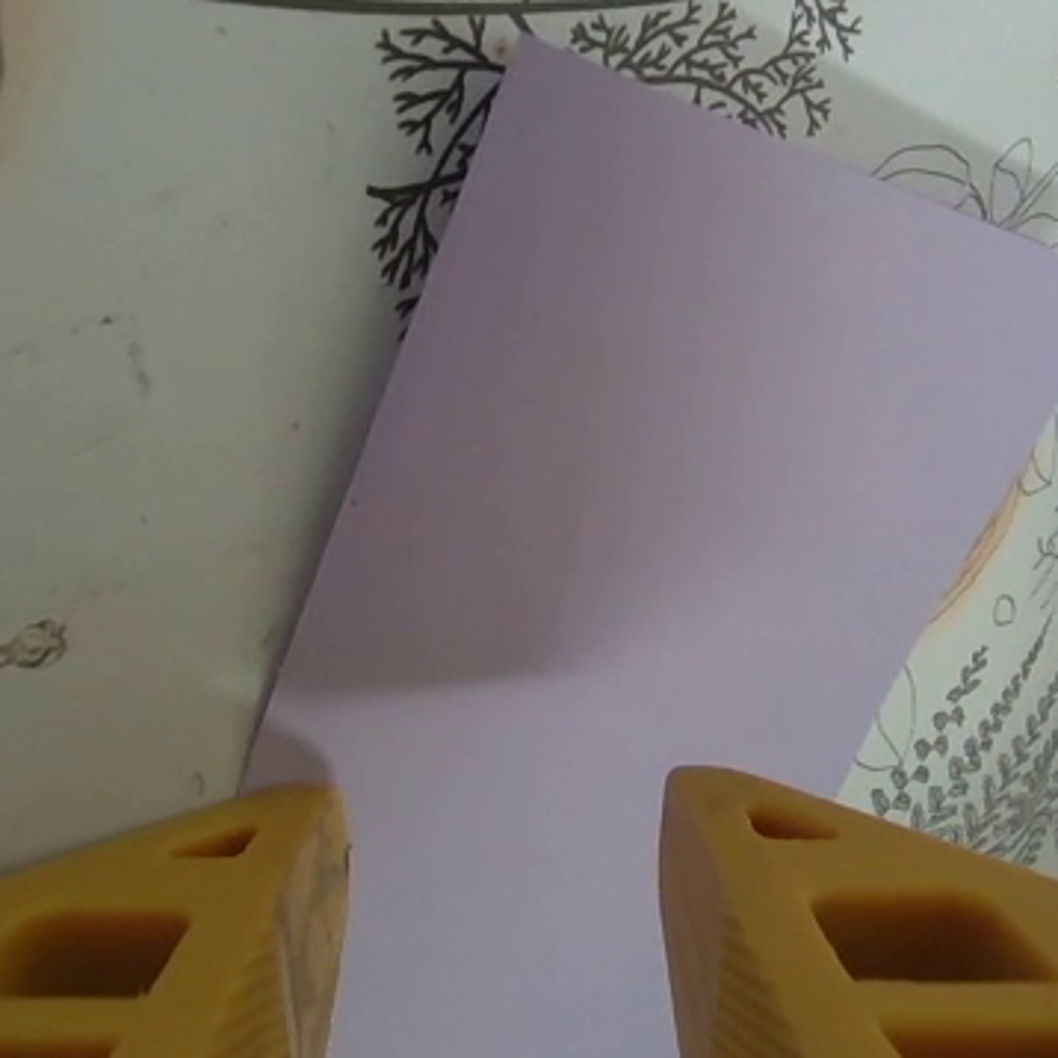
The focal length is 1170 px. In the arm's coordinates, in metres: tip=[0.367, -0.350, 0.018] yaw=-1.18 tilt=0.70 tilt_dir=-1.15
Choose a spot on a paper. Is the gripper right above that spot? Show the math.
Paper: at (693, 574)
Where the gripper would land: (439, 780)
Error right in the picture ≈ 0.030 m
Error up in the picture ≈ 0.008 m
Picture right, in the arm's axes = (cos(yaw), sin(yaw)) = (cos(-1.18), sin(-1.18)) = (0.381, -0.925)
Picture up, in the arm's axes = (-sin(yaw), cos(yaw)) = (0.925, 0.381)
Move = error right * picture right + error up * picture up = 0.030 * (0.381, -0.925) + 0.008 * (0.925, 0.381) = (0.019, -0.025) m
Goal = tip + move = (0.367, -0.350) + (0.019, -0.025) = (0.386, -0.375) m
Length of the move = sqrt(0.019^2 + (-0.025)^2) = 0.031 m
Lined up (within 0.02 m)? 0.031 >= 0.02, so no
